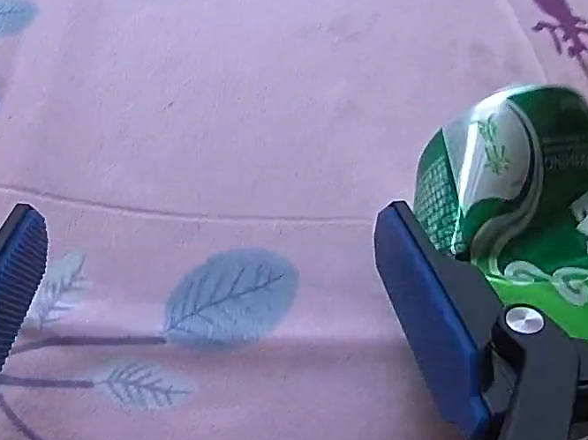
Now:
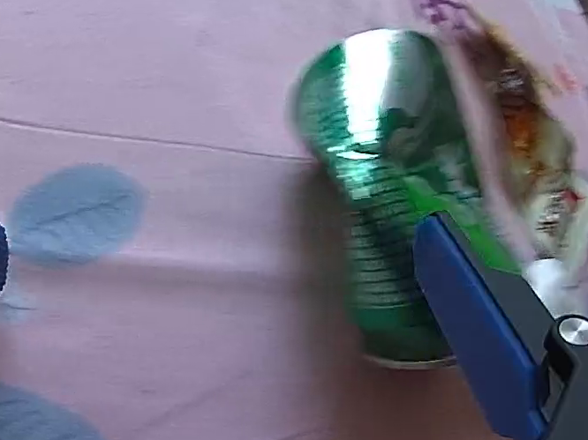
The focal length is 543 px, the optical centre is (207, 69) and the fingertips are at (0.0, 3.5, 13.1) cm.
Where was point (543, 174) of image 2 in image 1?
out of view
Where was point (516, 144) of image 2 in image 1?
out of view
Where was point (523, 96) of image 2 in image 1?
out of view
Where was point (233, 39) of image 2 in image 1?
[373, 106]
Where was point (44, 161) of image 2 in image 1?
[197, 249]
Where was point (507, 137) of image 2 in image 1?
out of view
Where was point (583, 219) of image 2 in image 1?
out of view
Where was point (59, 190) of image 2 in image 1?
[213, 276]
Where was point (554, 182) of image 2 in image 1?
out of view
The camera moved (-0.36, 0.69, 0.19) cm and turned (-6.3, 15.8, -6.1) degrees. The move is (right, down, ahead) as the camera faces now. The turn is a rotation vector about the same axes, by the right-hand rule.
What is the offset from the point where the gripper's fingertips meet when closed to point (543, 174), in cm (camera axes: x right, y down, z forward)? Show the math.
In image 1: out of view, so can't triangulate
Depth by eye ≈ 25.6 cm
Right of the camera ≈ 18.6 cm
Down from the camera ≈ 5.8 cm
From the fingertips = (right, down, depth) − fingertips = (18.6, 5.8, 25.6) − (0.0, 3.5, 13.1) = (18.6, 2.3, 12.5) cm
Between the fingers? no
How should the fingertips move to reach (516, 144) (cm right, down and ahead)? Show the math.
In image 1: out of view, so can't triangulate
Depth by eye ≈ 24.9 cm
Right of the camera ≈ 16.2 cm
Down from the camera ≈ 3.9 cm
From the fingertips = (right, down, depth) − fingertips = (16.2, 3.9, 24.9) − (0.0, 3.5, 13.1) = (16.2, 0.4, 11.8) cm
Between the fingers? no
